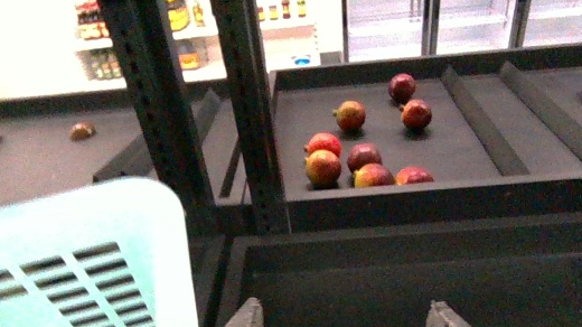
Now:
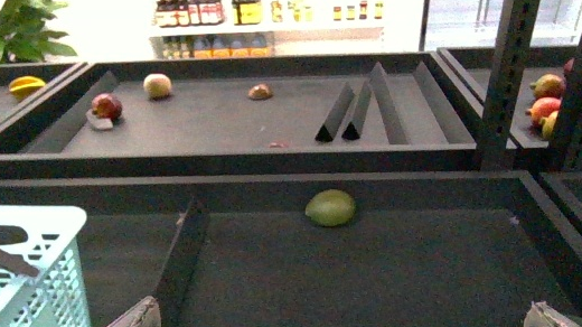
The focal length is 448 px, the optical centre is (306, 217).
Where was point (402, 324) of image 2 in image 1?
out of view
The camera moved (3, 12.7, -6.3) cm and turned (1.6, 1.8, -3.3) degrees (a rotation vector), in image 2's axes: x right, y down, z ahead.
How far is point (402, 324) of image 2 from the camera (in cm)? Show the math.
Match in image 1: out of view, so can't triangulate
Depth ≈ 63.6 cm
